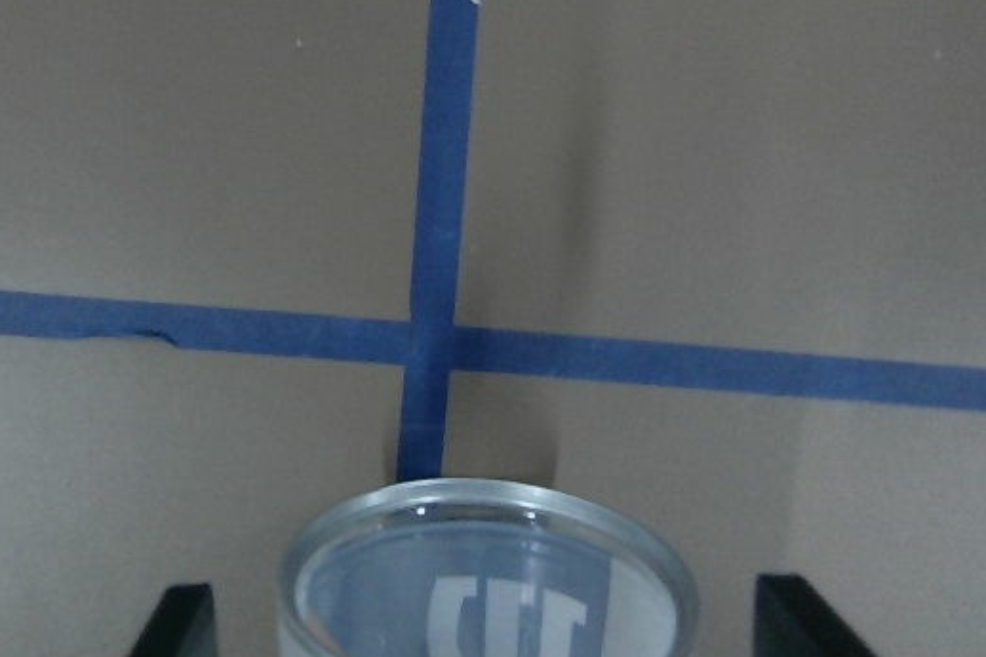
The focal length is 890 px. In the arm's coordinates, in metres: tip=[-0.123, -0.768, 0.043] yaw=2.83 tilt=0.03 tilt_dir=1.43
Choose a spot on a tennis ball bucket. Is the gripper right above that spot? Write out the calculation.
Tennis ball bucket: pixel (453, 606)
Where the gripper would land: (467, 518)
Offset right in the picture ≈ -0.003 m
Offset up in the picture ≈ -0.022 m
Picture right, in the arm's axes = (cos(yaw), sin(yaw)) = (cos(2.83), sin(2.83)) = (-0.952, 0.307)
Picture up, in the arm's axes = (-sin(yaw), cos(yaw)) = (-0.307, -0.952)
Move = offset right × picture right + offset up × picture up = -0.003 × (-0.952, 0.307) + (-0.022) × (-0.307, -0.952) = (0.010, 0.020) m
New position = tip + move = (-0.123, -0.768) + (0.010, 0.020) = (-0.113, -0.748) m
Length of the move = √(0.010² + 0.020²) = 0.022 m
Lined up (within 0.02 m)? 0.022 ≥ 0.02, so no
